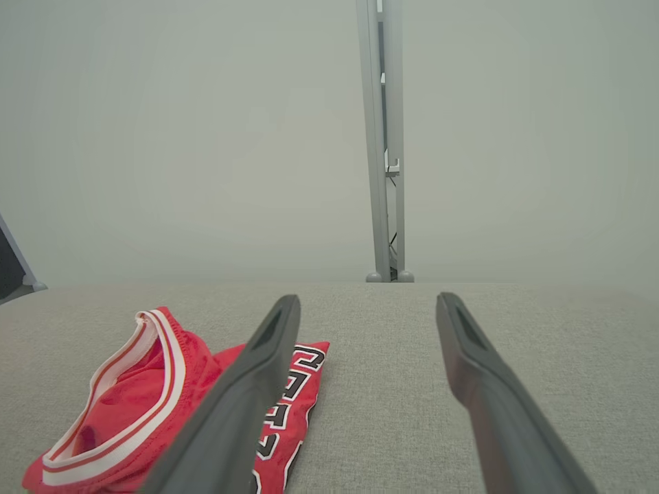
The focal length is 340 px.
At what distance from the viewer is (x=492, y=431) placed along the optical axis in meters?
0.060

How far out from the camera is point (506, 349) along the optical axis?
0.329 meters

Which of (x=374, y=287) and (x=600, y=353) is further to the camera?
(x=374, y=287)

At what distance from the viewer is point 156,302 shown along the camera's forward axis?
0.521 m

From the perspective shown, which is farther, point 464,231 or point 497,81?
point 464,231

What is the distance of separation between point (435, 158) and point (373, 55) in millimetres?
224

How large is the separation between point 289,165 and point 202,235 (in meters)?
0.288

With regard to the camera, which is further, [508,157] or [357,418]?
[508,157]

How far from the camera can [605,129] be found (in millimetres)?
594

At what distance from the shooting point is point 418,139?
0.685 metres

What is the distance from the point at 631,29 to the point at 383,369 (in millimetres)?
704

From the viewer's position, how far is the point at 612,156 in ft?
1.987

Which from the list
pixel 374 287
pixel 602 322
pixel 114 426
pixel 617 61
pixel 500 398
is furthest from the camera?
pixel 617 61

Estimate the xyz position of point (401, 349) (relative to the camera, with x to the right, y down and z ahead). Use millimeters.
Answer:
(76, 109, 348)

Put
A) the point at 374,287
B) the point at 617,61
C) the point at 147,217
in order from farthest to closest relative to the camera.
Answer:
the point at 147,217 > the point at 617,61 > the point at 374,287

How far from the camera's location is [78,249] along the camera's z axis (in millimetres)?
955

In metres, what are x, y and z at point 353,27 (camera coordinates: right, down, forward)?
(0.045, -0.395, 0.637)

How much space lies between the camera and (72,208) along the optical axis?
90.8 cm

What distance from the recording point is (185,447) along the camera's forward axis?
0.060 metres

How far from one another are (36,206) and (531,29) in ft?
3.872

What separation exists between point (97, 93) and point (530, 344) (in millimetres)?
938

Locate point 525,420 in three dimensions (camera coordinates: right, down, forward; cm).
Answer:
(3.7, 3.3, 5.8)

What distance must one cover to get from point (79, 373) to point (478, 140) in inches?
28.30
